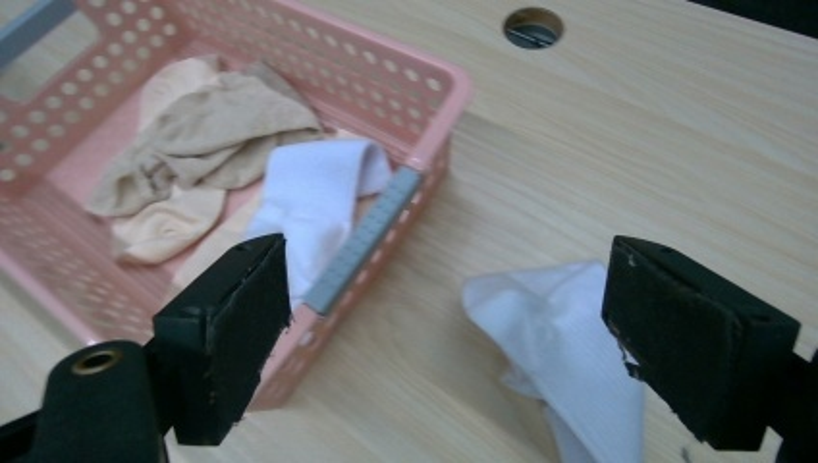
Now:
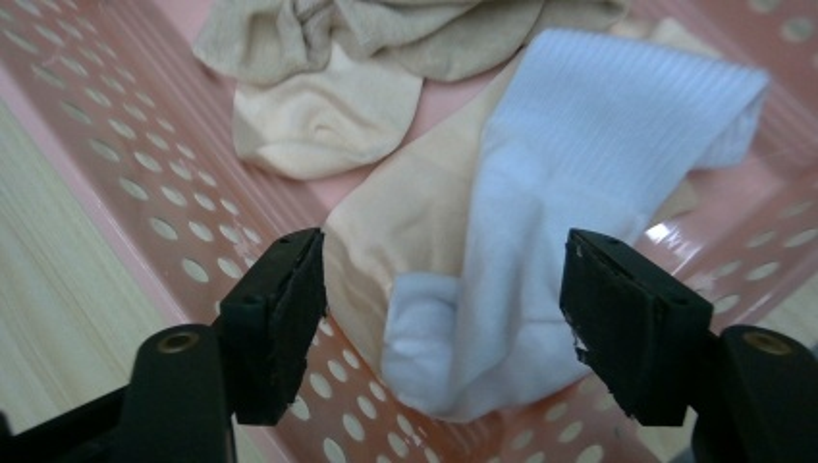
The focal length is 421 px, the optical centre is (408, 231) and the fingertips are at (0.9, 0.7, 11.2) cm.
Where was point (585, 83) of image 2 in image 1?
[297, 166]
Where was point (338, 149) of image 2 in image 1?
[178, 237]
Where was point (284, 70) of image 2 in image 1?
[140, 203]
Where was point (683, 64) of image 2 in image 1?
[334, 144]
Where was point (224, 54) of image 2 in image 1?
[104, 203]
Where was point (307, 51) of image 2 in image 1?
[154, 190]
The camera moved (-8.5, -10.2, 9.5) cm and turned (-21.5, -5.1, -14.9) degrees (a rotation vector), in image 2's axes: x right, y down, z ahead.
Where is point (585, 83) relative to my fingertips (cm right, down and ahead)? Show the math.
Same point in image 1: (297, 166)
Lens distortion: small
With the camera's turn undone = (297, 166) rotated by (21.5, 5.1, 14.9) degrees = (368, -37)
Shift in x = 368 - 585 = -217 px
Pixels from centre = 368 - 408 = -40 px
Depth = (focal length × move right - pixels from centre × move ahead) / shift = (421 × (-8.5) - (-40) × 9.5) / (-217) = (-3578.5 - (-380)) / (-217) = -3198.5 / (-217) = 14.7 cm
Right of the camera = (x - centre x) × depth / focal length = (585 - 408) × 14.7 / 421 = 6.2 cm
Down from the camera = (y - centre y) × depth / focal length = (83 - 231) × 14.7 / 421 = -5.2 cm
From the fingertips = (right, down, depth) - fingertips = (6.2, -5.2, 14.7) - (0.9, 0.7, 11.2) = (5.3, -5.9, 3.5) cm
Would closing now pinch that exact spot? no
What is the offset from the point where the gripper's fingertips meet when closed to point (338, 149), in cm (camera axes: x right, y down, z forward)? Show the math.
Same point in image 1: (178, 237)
Lens distortion: small
With the camera's turn undone = (178, 237) rotated by (21.5, 5.1, 14.9) degrees = (233, 17)
Shift in y = 17 - 149 = -132 px
Pixels from centre = 17 - 231 = -214 px
Depth = (focal length × move down - pixels from centre × move ahead) / shift = (421 × (-10.2) - (-214) × 9.5) / (-132) = (-4294.2 - (-2033)) / (-132) = -2261.2 / (-132) = 17.1 cm
Right of the camera = (x - centre x) × depth / focal length = (338 - 408) × 17.1 / 421 = -2.8 cm
Down from the camera = (y - centre y) × depth / focal length = (149 - 231) × 17.1 / 421 = -3.3 cm
From the fingertips = (right, down, depth) - fingertips = (-2.8, -3.3, 17.1) - (0.9, 0.7, 11.2) = (-3.7, -4.0, 5.9) cm
Would closing now pinch that exact spot? no
